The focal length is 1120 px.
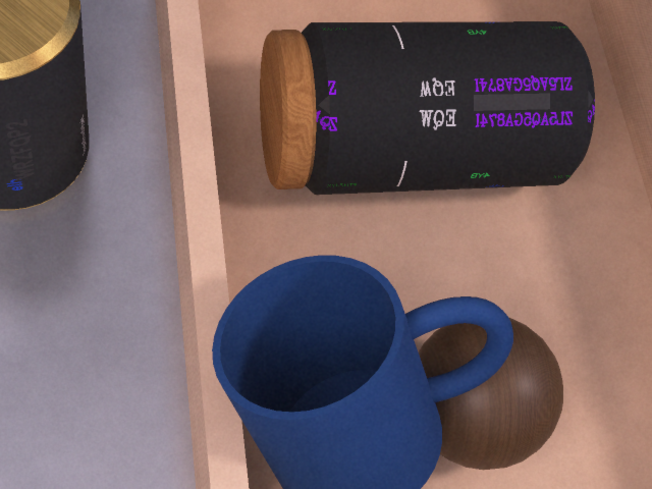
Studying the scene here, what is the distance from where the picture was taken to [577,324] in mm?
542

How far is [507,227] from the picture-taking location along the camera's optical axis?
56.2cm

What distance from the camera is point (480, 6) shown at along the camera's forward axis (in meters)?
0.628

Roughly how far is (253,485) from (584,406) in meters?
0.160

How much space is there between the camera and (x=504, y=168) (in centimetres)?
52.2

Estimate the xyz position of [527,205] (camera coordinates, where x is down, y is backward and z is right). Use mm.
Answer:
(-20, -570, 103)

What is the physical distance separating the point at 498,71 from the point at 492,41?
0.017 metres

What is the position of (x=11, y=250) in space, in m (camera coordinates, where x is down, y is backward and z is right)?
(0.003, -0.519, -0.144)

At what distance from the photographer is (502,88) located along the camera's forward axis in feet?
1.656

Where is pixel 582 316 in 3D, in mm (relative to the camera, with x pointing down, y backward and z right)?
(35, -544, 125)

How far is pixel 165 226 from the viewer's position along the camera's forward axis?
1.761 ft

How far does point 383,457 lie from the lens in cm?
40.6

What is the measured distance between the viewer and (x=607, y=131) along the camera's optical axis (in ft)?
1.969

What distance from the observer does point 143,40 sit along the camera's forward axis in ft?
1.921

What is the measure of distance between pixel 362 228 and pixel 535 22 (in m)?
0.129

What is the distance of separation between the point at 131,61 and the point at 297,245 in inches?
5.24
